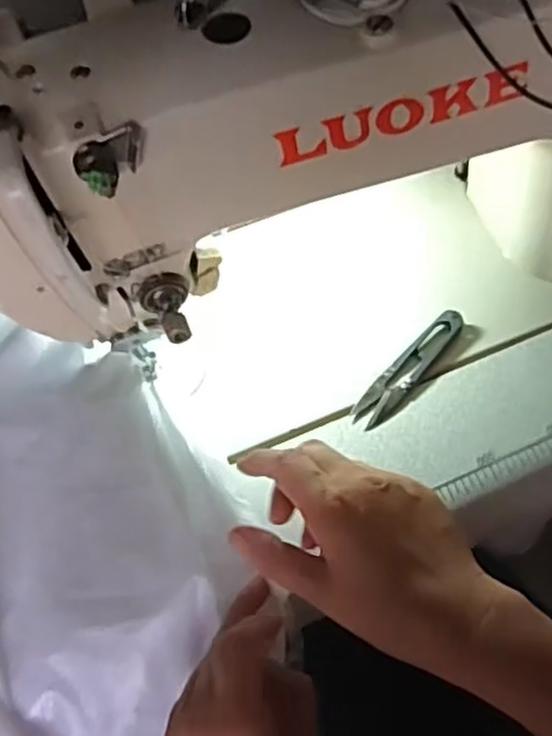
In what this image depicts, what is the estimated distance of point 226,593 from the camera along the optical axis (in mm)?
412

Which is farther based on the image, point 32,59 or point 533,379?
point 533,379

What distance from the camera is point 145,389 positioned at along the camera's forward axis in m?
0.509

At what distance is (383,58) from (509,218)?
210mm

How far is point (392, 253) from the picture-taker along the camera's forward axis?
54.2 centimetres

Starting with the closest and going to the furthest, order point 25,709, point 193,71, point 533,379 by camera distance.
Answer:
1. point 193,71
2. point 25,709
3. point 533,379

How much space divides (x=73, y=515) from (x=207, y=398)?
11.0cm

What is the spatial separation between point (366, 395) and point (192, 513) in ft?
0.453

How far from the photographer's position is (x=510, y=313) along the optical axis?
0.500m

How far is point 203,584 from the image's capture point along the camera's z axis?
1.358 feet

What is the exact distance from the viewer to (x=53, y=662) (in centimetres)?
42.8

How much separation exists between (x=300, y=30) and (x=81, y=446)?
0.276 m

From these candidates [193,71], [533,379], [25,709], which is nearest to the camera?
[193,71]

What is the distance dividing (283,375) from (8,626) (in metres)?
0.224

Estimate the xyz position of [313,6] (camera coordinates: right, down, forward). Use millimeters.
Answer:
(21, -158, 341)

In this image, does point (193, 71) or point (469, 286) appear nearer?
point (193, 71)

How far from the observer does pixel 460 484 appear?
44.4 cm

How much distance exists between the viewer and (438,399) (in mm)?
476

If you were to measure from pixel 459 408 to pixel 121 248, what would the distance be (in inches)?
9.08

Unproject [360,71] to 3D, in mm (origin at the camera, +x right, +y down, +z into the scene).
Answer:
(41, -130, 336)

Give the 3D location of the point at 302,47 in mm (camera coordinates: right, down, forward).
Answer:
(16, -138, 337)

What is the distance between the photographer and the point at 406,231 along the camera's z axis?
1.785ft

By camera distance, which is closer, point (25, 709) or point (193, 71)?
point (193, 71)
